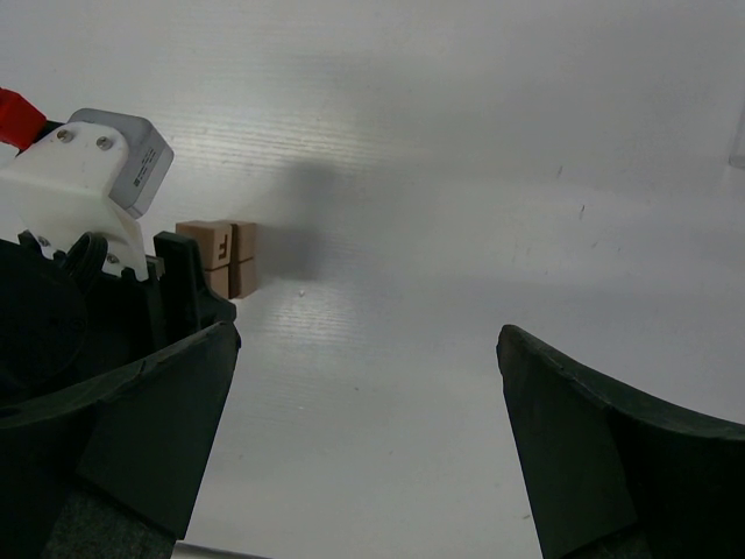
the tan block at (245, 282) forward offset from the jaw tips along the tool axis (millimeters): 157
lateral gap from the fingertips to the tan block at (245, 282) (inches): left 4.3
